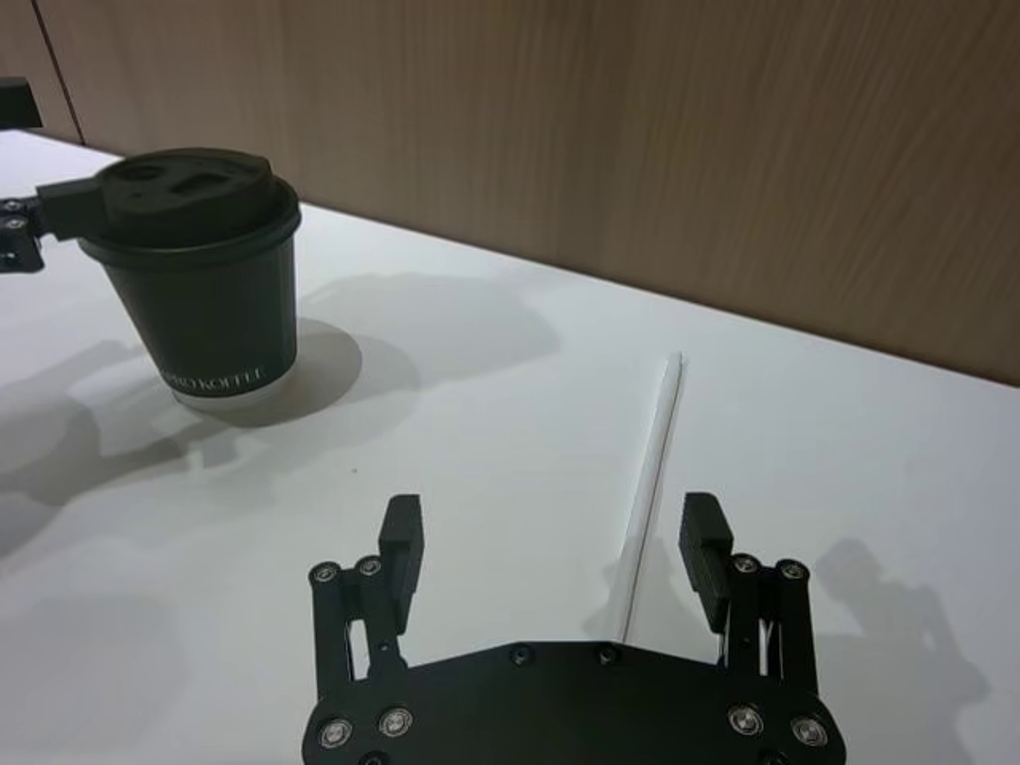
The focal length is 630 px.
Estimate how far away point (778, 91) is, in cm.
33.7
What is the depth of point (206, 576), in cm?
24.0
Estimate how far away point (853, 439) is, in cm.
33.4
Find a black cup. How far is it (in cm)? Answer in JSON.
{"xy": [207, 302], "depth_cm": 26.5}
